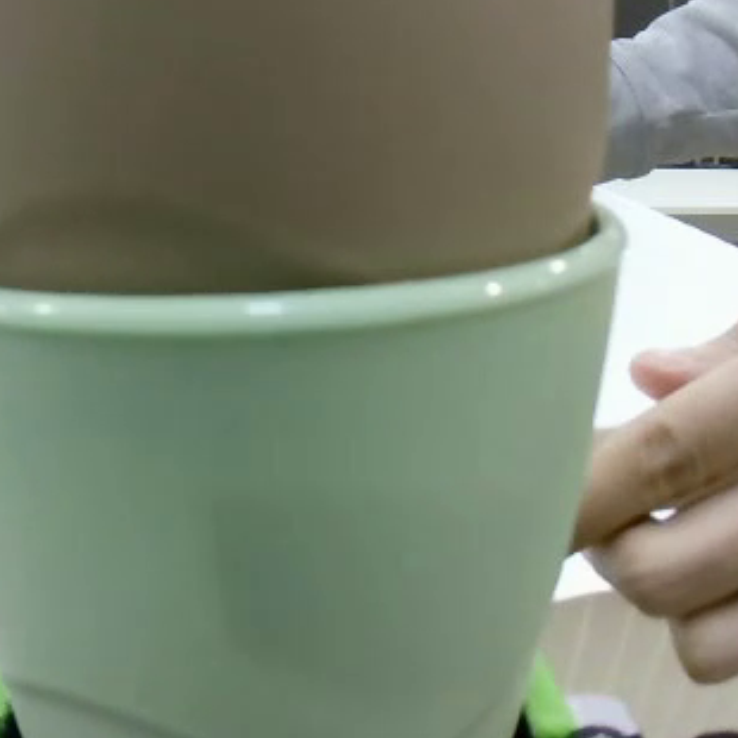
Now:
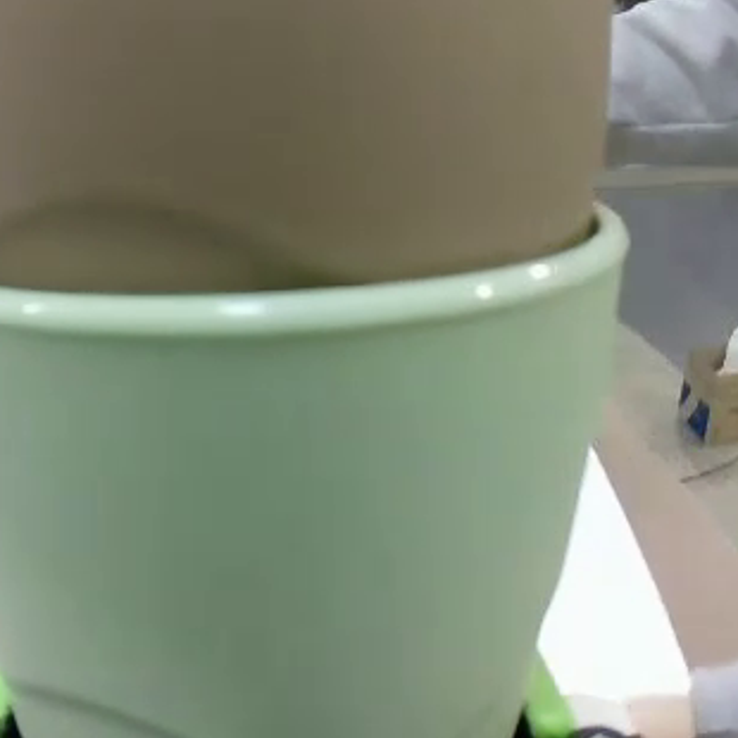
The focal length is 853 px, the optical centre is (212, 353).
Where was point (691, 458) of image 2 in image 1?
hidden
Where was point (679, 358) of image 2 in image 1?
hidden
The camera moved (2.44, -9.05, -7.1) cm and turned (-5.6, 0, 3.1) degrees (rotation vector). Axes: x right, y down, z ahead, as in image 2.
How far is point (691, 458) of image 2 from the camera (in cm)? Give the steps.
In image 1: hidden, so can't triangulate
Depth by eye ≈ 212.0 cm
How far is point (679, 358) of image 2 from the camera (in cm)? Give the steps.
In image 1: hidden, so can't triangulate
Depth by eye ≈ 265.0 cm
